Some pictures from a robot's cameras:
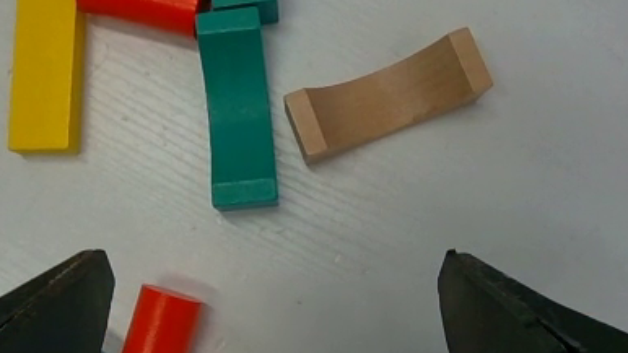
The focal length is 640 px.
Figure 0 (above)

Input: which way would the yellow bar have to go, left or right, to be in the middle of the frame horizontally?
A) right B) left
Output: A) right
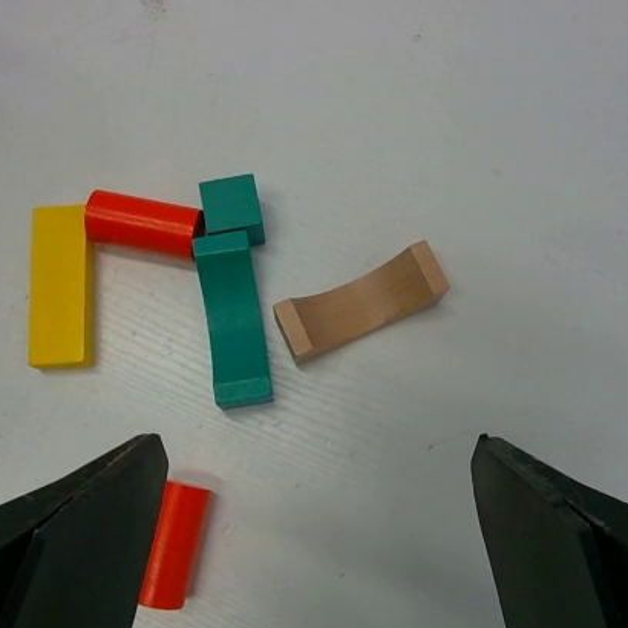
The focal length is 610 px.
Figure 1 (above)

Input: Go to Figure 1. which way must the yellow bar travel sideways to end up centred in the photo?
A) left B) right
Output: B) right
